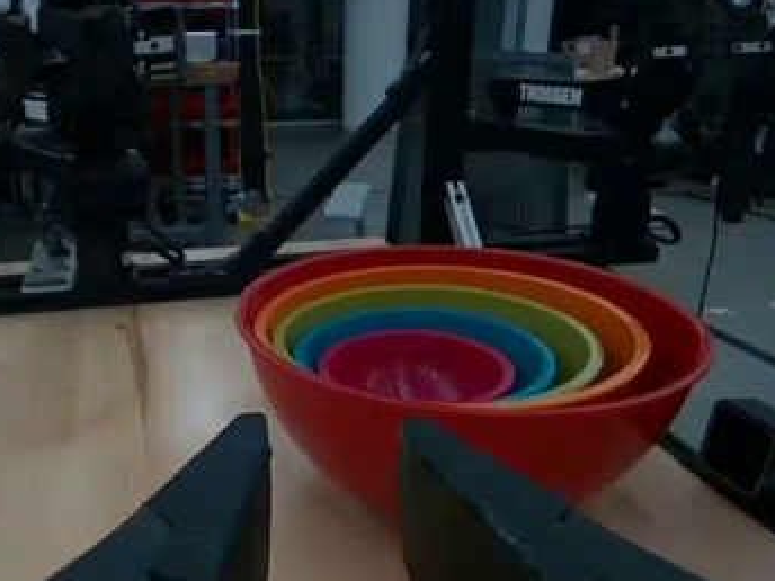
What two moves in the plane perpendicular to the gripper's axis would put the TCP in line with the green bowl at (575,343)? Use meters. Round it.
Move the gripper 0.16 meters right and 0.10 meters down.
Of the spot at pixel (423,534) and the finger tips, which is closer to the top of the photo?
The finger tips are nearer the top of the photo than the spot at pixel (423,534).
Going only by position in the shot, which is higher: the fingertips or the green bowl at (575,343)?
In the shot, the green bowl at (575,343) appears higher than the fingertips.
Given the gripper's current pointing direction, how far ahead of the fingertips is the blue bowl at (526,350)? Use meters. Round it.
I'd say 0.32 meters.
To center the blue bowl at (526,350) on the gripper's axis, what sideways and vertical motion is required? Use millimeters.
The in-plane displacement from the gripper axis to the blue bowl at (526,350) amounts to 137 millimeters right and 110 millimeters down.
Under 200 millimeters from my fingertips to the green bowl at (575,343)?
no
